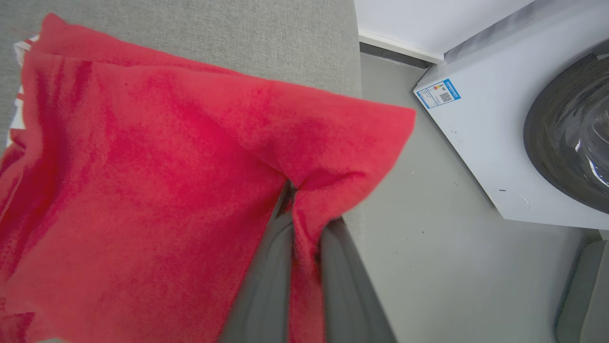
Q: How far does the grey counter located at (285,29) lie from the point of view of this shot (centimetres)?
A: 22.4
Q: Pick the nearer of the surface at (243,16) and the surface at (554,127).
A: surface at (243,16)
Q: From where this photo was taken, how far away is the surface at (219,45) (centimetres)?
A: 19.5
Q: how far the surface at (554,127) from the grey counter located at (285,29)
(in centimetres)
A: 57.3
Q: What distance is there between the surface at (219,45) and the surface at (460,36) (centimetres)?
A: 63.2
